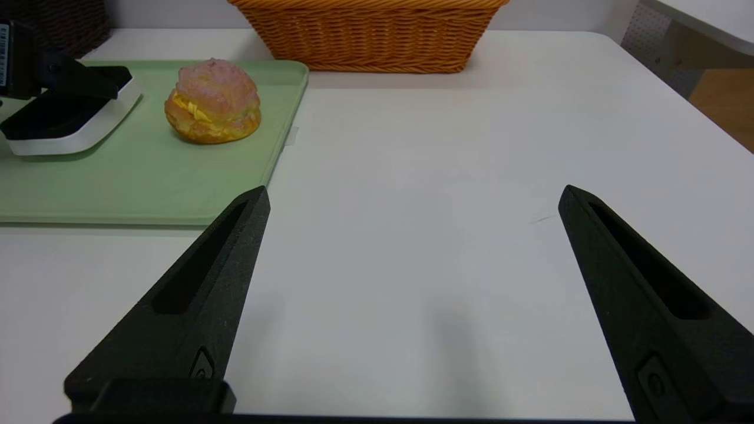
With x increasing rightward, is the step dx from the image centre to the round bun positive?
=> no
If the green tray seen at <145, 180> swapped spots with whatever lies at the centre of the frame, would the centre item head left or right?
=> left
